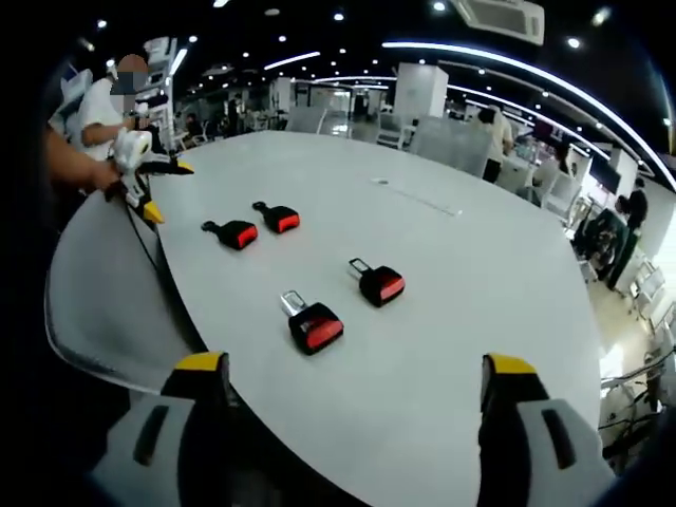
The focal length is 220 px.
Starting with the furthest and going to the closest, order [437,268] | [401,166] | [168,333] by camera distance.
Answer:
[401,166] > [437,268] > [168,333]

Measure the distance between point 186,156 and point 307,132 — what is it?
952mm

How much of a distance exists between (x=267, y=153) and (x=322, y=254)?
2.655ft

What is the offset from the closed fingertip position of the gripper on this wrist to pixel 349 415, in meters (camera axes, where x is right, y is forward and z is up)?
(-0.001, 0.050, -0.088)

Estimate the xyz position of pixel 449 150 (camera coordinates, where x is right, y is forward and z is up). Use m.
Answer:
(0.551, 1.000, 0.576)

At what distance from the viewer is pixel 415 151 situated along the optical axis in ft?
3.700

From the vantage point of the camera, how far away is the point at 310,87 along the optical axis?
190.70 inches

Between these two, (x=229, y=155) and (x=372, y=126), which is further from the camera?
(x=372, y=126)

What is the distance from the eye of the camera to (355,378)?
0.207 meters

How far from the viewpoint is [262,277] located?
1.018 feet

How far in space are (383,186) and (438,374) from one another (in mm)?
542

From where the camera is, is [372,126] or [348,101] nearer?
[372,126]

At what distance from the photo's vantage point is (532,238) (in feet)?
1.618

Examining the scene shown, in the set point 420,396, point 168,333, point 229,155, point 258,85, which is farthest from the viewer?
point 258,85

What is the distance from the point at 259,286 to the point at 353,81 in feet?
23.958

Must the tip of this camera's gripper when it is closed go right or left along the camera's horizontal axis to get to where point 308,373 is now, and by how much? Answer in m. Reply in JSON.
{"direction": "left", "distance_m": 0.042}

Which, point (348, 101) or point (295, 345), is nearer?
point (295, 345)

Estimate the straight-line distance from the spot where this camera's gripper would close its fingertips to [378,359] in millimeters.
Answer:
116

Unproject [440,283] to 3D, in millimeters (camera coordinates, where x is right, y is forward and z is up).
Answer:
(148, 325, -39)

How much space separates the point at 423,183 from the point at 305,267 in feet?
1.838

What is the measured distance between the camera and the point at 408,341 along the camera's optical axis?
0.245 metres

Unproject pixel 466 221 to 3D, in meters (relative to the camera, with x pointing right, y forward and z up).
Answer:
(0.308, 0.508, 0.095)

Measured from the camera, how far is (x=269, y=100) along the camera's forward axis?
5.026 m

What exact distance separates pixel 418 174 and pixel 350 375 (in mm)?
769

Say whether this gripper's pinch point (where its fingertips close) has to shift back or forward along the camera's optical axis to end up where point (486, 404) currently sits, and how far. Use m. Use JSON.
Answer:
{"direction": "back", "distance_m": 0.063}

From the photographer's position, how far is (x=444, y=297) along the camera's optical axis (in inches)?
11.92

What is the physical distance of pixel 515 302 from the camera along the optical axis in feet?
0.976
